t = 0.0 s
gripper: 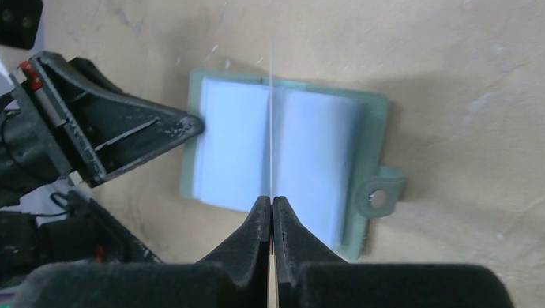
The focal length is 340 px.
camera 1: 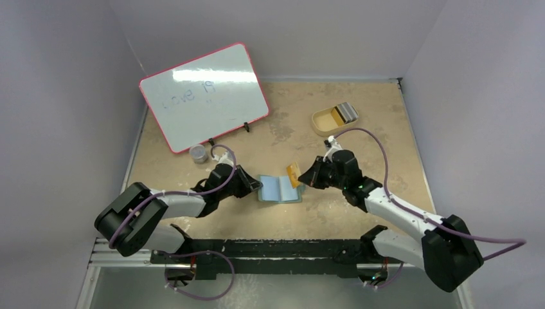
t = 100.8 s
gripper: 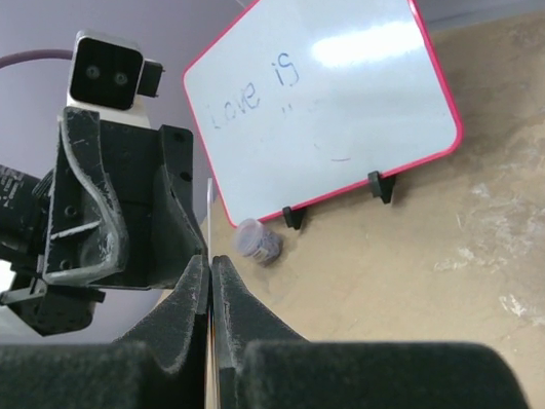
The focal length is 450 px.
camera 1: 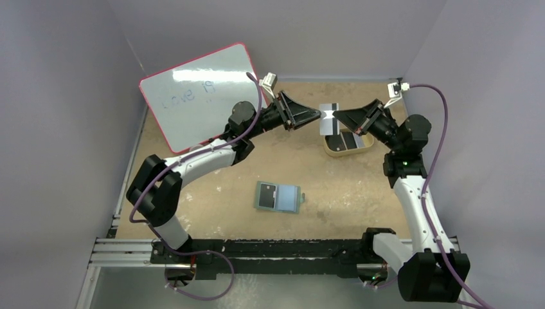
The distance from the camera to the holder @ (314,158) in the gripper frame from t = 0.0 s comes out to 21.5 cm.
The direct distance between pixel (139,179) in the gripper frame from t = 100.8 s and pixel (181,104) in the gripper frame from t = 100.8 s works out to 66.8 cm.
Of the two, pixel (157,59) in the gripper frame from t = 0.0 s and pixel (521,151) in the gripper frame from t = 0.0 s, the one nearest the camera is pixel (521,151) in the gripper frame from t = 0.0 s.
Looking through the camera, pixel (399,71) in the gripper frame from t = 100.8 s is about 51.6 cm away.
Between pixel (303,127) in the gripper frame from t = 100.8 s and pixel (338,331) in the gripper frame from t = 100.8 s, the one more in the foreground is pixel (338,331) in the gripper frame from t = 100.8 s.
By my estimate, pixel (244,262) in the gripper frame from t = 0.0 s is 7.8 cm from the camera.
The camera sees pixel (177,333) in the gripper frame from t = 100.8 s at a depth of 7.8 cm.
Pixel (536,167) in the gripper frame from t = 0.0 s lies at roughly 15.2 cm from the camera.
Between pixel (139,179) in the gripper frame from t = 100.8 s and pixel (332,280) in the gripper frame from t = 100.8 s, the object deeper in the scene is pixel (332,280) in the gripper frame from t = 100.8 s.
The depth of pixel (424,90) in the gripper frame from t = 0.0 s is 18.2 cm.
